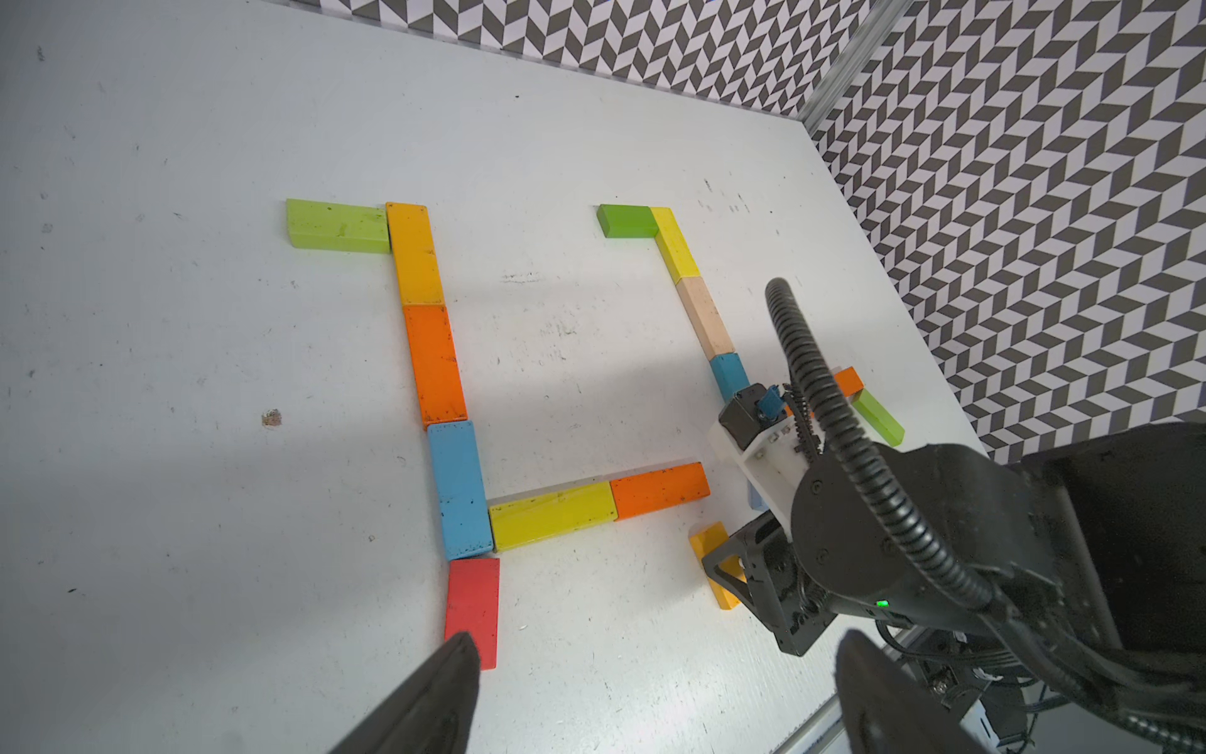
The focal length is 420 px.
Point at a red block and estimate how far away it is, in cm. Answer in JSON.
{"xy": [471, 614], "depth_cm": 25.9}
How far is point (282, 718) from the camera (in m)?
0.217
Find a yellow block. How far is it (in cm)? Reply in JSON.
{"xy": [542, 516], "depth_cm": 30.0}
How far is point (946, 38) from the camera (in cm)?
63.0
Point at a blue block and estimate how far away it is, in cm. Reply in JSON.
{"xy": [454, 441], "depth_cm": 29.2}
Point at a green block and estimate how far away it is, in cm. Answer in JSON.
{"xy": [324, 226], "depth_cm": 30.9}
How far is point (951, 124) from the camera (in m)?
0.639
